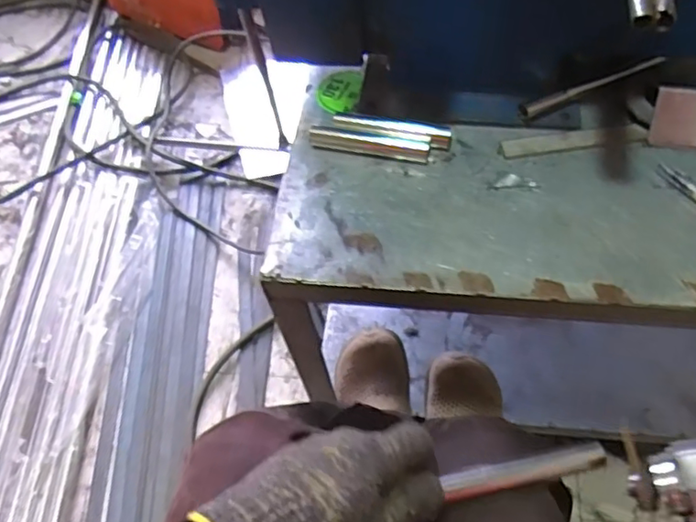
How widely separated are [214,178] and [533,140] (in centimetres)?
85.1

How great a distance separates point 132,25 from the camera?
1531 mm

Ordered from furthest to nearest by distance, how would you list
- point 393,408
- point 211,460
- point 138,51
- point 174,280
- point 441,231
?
point 138,51, point 174,280, point 393,408, point 441,231, point 211,460

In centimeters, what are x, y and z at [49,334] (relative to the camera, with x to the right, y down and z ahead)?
(-54.7, 13.6, 113.7)

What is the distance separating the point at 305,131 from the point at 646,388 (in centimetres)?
63.9

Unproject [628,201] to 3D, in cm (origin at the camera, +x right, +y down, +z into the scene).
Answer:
(28.1, -5.9, 57.9)

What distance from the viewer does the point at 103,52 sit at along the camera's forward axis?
4.901 feet

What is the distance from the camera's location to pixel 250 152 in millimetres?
1352

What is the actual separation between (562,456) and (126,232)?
3.415 ft

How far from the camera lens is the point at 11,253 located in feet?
4.10

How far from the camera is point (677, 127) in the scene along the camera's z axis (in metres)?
0.60

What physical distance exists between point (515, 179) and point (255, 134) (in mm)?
955

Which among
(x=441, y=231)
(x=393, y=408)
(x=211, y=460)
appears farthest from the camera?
(x=393, y=408)

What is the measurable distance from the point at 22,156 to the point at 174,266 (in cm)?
49.5

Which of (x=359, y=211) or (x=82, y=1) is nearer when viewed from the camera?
(x=359, y=211)

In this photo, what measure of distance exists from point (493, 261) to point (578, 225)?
96 millimetres

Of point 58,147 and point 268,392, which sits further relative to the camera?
point 58,147

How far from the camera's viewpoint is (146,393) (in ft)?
3.59

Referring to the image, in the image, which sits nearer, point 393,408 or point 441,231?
point 441,231

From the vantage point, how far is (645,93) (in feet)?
2.04

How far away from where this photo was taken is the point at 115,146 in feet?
4.41

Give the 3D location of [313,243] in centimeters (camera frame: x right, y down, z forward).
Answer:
(-3.3, -1.7, 58.4)

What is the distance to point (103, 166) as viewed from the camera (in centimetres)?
132.3
